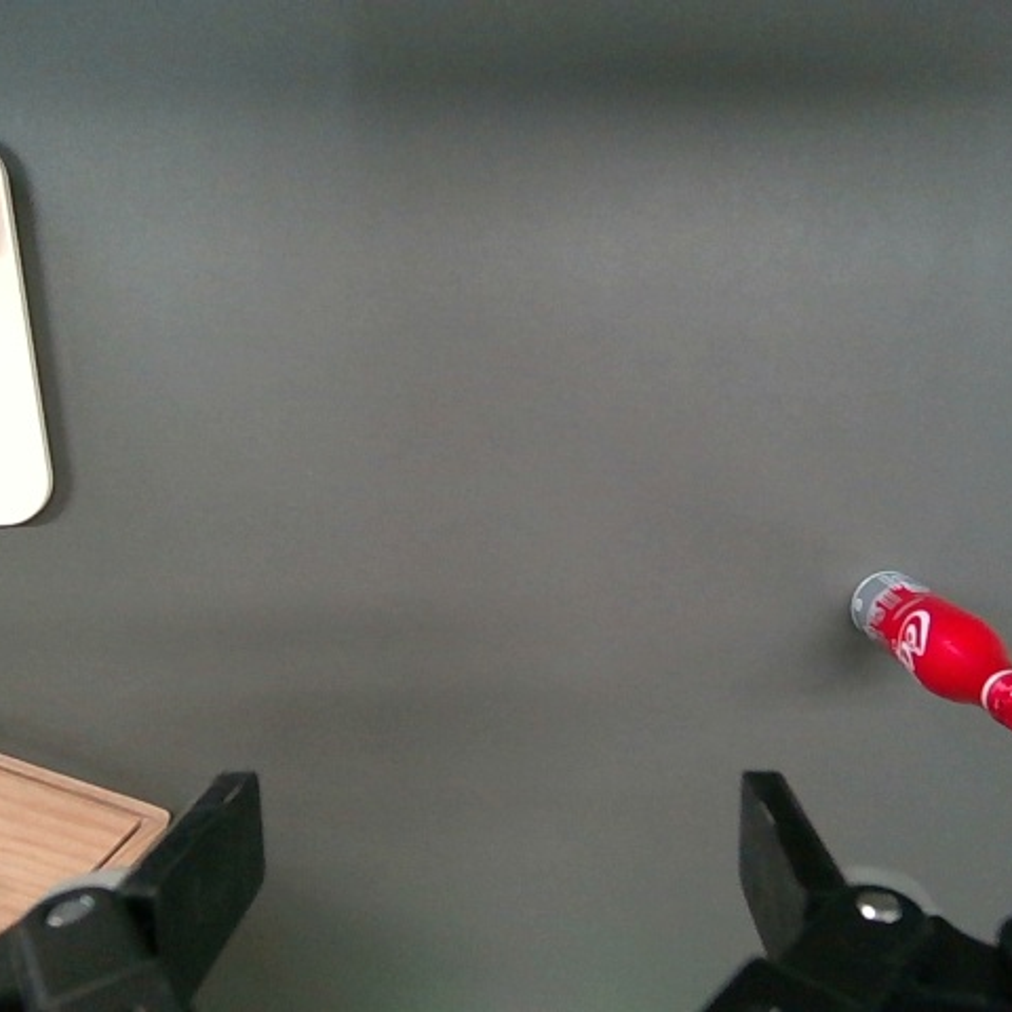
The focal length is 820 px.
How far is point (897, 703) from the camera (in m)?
0.596
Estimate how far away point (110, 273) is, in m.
0.551
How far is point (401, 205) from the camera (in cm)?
54.4
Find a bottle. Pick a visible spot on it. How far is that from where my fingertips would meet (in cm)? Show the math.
Where the fingertips would meet: at (492, 786), depth ≈ 15.5 cm
Bottle: at (939, 641), depth ≈ 46.3 cm
Forward = object depth - fingertip depth = 46.3 - 15.5 = 30.8 cm
Right of the fingertips ≈ 23.7 cm
Down from the fingertips ≈ 2.4 cm
Distance = √(forward² + right² + down²) = √(30.8² + 23.7² + 2.4²) = 38.9 cm
